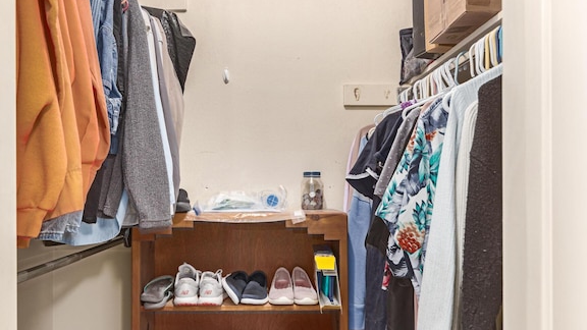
Which one is more in the foreground, the plastic bag @ (245,202) or pixel (154,176)?
A: the plastic bag @ (245,202) B: pixel (154,176)
B
What distance separates the blue garment @ (357,253) from the camera?
A: 0.4 meters B: 1.6 meters C: 0.2 meters D: 0.8 meters
B
farther from camera: pixel (478,303) or pixel (315,5)?
A: pixel (478,303) B: pixel (315,5)
B
How far away from the viewer does pixel (456,158) sit?
A: 0.6 meters B: 0.9 meters
B
